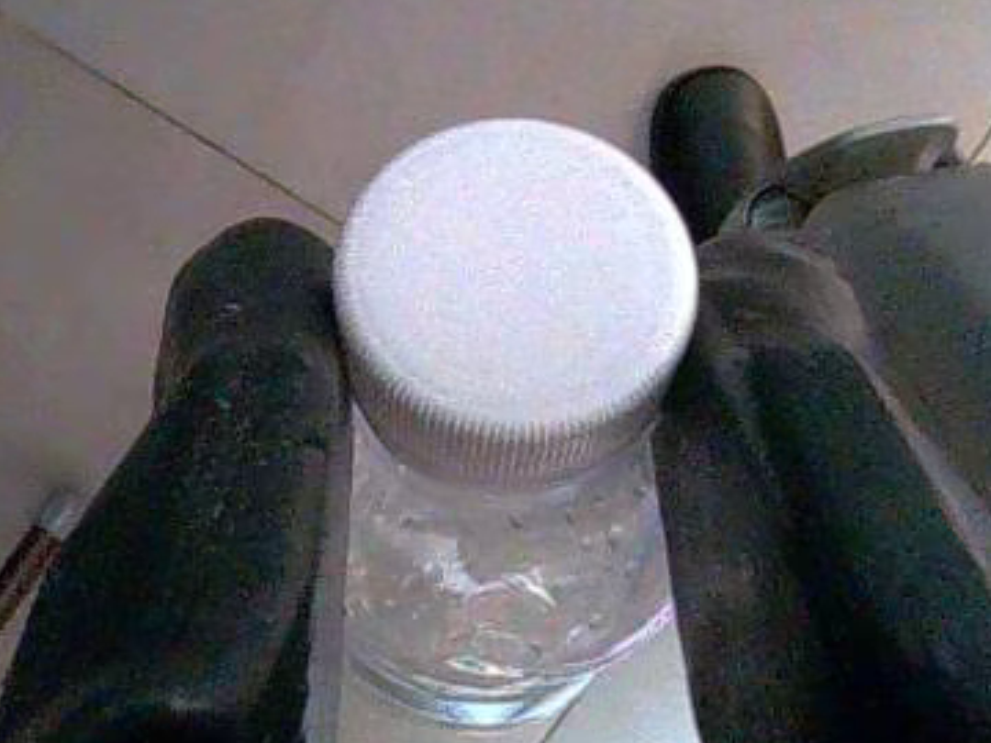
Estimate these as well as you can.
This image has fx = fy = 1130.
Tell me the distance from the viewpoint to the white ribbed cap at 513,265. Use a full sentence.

Measured from the camera, the white ribbed cap at 513,265 is 0.084 m away.

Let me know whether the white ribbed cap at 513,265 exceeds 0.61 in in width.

yes

